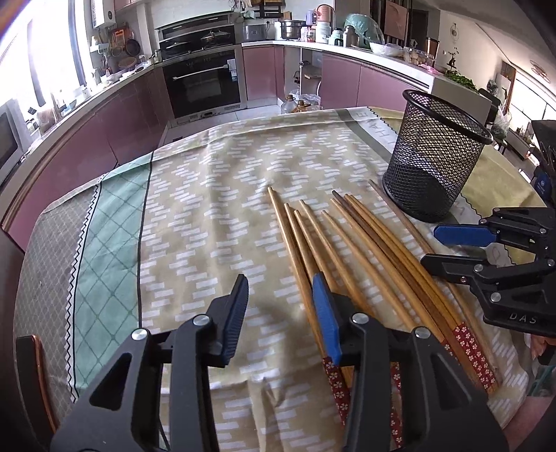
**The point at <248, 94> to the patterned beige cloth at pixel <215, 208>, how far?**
The distance is about 92.5 in.

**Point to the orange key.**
I don't see an orange key.

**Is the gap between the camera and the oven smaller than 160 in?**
yes

